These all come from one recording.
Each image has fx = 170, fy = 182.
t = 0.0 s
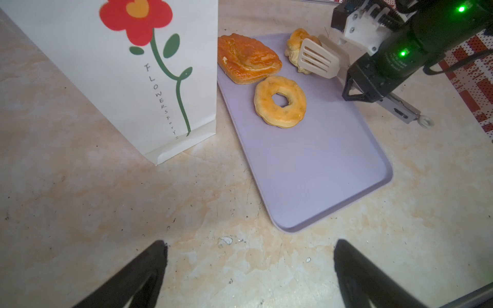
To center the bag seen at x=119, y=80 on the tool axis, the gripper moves 10 centimeters to the left and 7 centimeters up.
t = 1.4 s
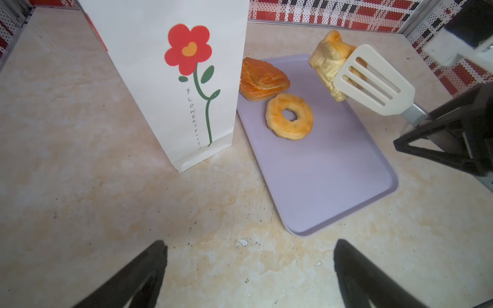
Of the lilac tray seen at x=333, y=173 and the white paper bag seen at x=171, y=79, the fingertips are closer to the white paper bag.
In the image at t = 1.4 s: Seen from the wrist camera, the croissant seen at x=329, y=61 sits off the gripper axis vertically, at 9 centimeters up.
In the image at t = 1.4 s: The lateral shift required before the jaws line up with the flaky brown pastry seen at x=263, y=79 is 3 centimeters to the right.
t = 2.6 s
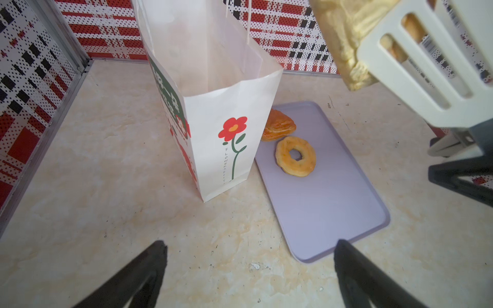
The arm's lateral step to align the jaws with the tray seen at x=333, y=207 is 19 centimeters to the right.
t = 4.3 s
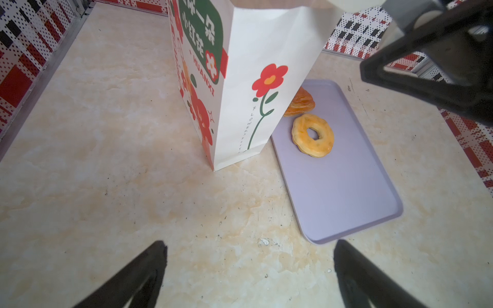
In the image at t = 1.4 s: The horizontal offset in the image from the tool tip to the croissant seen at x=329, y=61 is 10 centimeters to the right.
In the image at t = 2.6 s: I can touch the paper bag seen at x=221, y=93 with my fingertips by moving 2 centimeters to the left, 6 centimeters up and 10 centimeters forward.
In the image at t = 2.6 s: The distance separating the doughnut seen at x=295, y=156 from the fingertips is 38 centimeters.
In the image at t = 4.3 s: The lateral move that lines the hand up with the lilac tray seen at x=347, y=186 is 22 centimeters to the right.
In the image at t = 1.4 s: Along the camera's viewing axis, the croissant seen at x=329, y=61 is 21 centimeters out.
